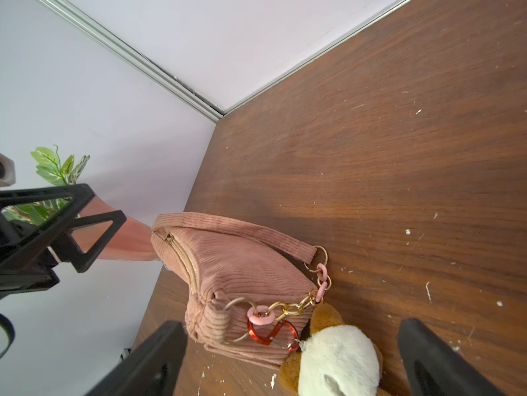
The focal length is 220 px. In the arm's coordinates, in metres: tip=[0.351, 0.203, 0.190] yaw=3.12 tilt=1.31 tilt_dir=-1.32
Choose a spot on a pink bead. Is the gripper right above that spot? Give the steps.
Pink bead: pixel (258, 320)
Going straight down, the gripper lands at: (416, 366)
Error right in the image ~ -0.090 m
Error up in the image ~ 0.029 m
Image right, in the arm's axes = (cos(yaw), sin(yaw)) = (cos(3.12), sin(3.12)) = (-1.000, 0.022)
Image up, in the arm's axes = (-sin(yaw), cos(yaw)) = (-0.022, -1.000)
Move = error right * image right + error up * image up = -0.090 * (-1.000, 0.022) + 0.029 * (-0.022, -1.000) = (0.089, -0.031) m
Target = tip + move = (0.351, 0.203) + (0.089, -0.031) = (0.440, 0.172) m
Distance to move = sqrt(0.089**2 + (-0.031)**2) = 0.094 m
Lined up (within 0.02 m)? 0.094 >= 0.02, so no
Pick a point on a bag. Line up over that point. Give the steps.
Bag: pixel (220, 252)
Going straight down, the gripper lands at: (416, 366)
Error right in the image ~ -0.120 m
Error up in the image ~ 0.089 m
Image right, in the arm's axes = (cos(yaw), sin(yaw)) = (cos(3.12), sin(3.12)) = (-1.000, 0.022)
Image up, in the arm's axes = (-sin(yaw), cos(yaw)) = (-0.022, -1.000)
Move = error right * image right + error up * image up = -0.120 * (-1.000, 0.022) + 0.089 * (-0.022, -1.000) = (0.118, -0.092) m
Target = tip + move = (0.351, 0.203) + (0.118, -0.092) = (0.469, 0.111) m
Distance to move = sqrt(0.118**2 + (-0.092)**2) = 0.150 m
Lined up to begin with (within 0.02 m)? 0.150 >= 0.02, so no
